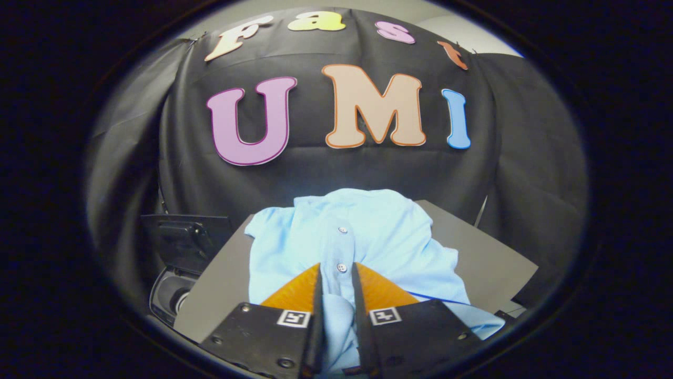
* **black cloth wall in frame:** Yes.
